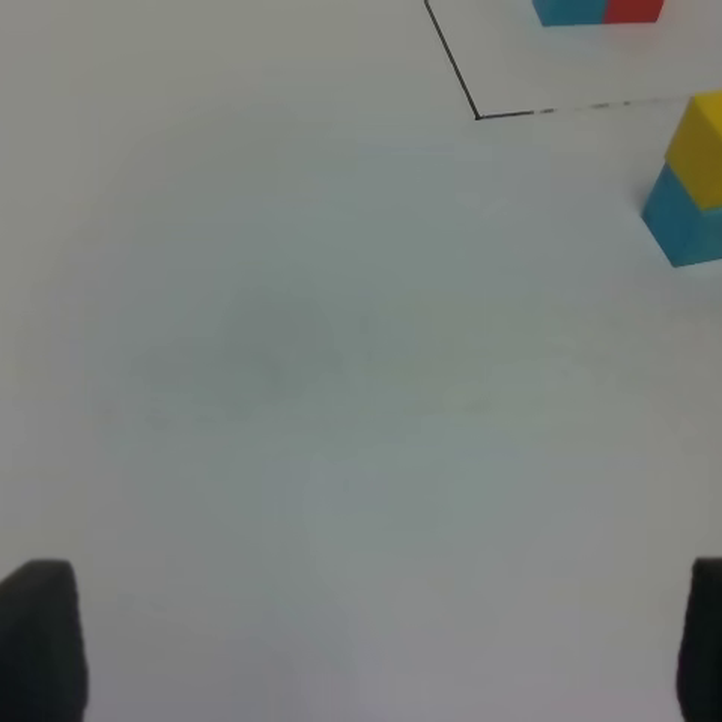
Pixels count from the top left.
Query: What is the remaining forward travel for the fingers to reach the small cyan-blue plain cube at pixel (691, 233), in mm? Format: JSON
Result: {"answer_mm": 338}
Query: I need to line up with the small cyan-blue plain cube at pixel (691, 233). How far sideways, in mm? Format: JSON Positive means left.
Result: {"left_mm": -158}
